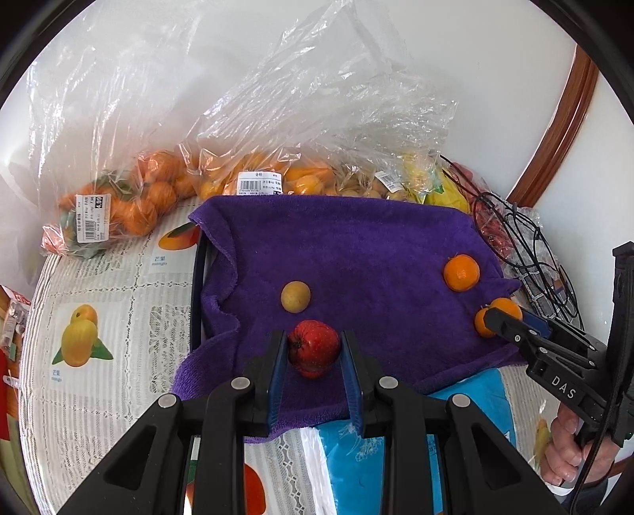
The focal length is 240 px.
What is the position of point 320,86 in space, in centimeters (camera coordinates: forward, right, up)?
(18.3, 0.7, 18.1)

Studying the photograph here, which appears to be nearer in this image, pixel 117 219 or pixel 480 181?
pixel 117 219

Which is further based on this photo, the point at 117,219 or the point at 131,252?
the point at 131,252

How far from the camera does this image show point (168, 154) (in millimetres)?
225

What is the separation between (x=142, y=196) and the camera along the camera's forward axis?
0.212m

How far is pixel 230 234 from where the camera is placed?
22.1 centimetres

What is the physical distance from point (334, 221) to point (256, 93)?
16.1 centimetres

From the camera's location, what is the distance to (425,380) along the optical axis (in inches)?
6.27

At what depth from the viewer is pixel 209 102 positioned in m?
0.210

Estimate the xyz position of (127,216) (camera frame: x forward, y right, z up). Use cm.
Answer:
(19.5, -19.4, 6.2)

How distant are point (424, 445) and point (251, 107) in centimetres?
26.3

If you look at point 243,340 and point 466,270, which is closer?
point 243,340

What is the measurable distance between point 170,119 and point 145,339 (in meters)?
0.242

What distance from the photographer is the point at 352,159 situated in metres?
0.259

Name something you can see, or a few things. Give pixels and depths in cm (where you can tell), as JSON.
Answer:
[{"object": "red fruit", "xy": [314, 348], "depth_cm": 10.9}, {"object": "purple towel", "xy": [357, 254], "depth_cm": 25.5}, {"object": "small yellow-green fruit", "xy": [295, 296], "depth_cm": 19.0}, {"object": "tablecloth", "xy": [99, 317]}, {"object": "blue tissue pack", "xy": [369, 456], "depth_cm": 9.9}]

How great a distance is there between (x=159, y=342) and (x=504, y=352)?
1.034 feet

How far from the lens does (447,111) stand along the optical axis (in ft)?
0.696

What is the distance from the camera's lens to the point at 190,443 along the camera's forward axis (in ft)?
0.198
